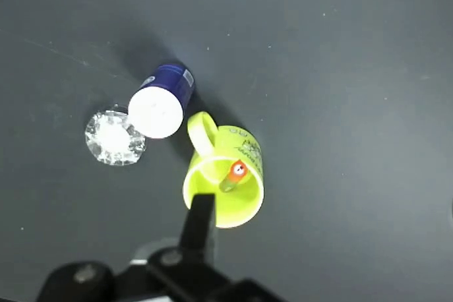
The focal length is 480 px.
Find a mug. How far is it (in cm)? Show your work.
Location: (234, 142)
Edge pixels: (220, 228), (228, 125)
Apparent span = sqrt((228 - 220)^2 + (228 - 125)^2) = 103 px
True span ≈ 12.2 cm
Distance from the camera = focal length * true span / apparent span = 480 * 12.2 / 103 = 56.9 cm
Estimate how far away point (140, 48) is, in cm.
55.1
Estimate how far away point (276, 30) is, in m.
0.544
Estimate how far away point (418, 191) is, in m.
0.634
